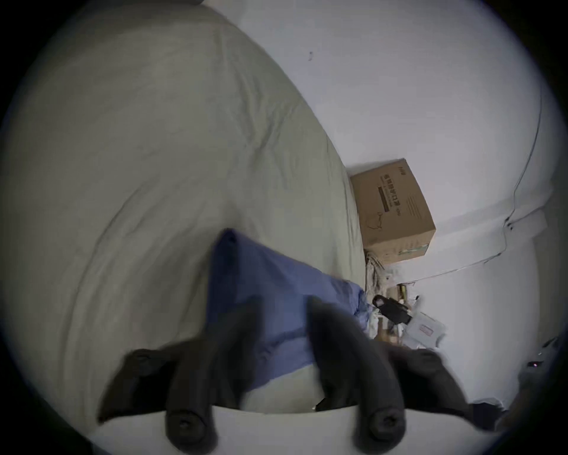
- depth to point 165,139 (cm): 11.7
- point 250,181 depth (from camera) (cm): 20.9
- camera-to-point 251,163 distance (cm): 22.0
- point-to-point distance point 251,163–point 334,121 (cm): 88.9
